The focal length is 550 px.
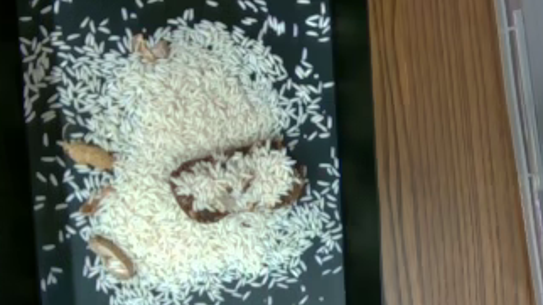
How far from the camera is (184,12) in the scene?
0.986 ft

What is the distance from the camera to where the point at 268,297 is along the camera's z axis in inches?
11.87

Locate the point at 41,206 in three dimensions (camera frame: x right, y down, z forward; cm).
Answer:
(-12.2, 2.9, 28.9)

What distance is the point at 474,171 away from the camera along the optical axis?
0.320m

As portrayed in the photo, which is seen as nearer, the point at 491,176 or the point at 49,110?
the point at 49,110

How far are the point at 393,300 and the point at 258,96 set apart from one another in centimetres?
14.0

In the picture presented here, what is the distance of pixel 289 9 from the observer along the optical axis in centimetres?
30.8

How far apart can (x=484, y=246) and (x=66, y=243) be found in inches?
9.36

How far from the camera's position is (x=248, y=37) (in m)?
0.304

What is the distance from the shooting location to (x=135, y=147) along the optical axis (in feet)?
0.965

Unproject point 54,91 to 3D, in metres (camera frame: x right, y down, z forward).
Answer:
(-0.114, -0.032, 0.291)

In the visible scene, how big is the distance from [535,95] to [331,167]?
12.8cm

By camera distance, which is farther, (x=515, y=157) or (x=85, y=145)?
(x=515, y=157)

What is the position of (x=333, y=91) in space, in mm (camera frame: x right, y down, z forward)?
(34, -33, 310)

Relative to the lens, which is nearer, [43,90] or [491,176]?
[43,90]

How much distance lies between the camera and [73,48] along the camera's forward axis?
0.293m

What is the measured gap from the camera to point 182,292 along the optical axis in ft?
0.971

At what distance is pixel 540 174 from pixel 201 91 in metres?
0.202

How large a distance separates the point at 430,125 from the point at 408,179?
1.33 inches

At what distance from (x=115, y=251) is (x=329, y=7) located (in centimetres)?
17.7

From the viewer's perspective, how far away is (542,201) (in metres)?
0.320
